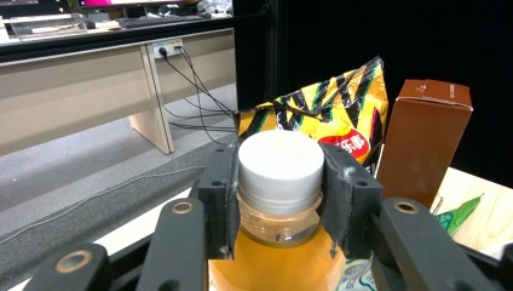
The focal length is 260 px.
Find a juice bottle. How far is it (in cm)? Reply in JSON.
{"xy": [289, 257], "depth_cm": 8.8}
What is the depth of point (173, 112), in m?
2.117
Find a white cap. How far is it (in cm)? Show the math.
Position in the image: (280, 154)
Edges: (240, 172), (321, 172)
Span in the image = 321 - 240 = 81 px
True span: about 2.6 cm
Distance from the camera = focal length * true span / span in the image = 260 * 2.6 / 81 = 8.3 cm
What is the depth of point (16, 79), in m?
1.043
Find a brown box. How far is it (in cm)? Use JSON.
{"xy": [432, 112], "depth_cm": 19.4}
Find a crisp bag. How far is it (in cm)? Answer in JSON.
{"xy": [335, 109], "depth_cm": 24.2}
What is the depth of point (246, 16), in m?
1.125
